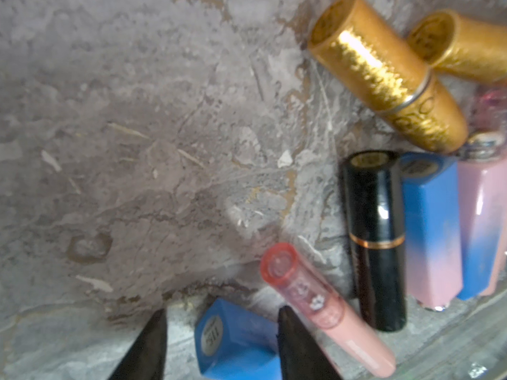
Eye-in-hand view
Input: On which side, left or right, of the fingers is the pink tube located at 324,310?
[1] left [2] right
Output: [2] right
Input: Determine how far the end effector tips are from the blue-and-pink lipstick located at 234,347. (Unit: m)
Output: 0.013 m.
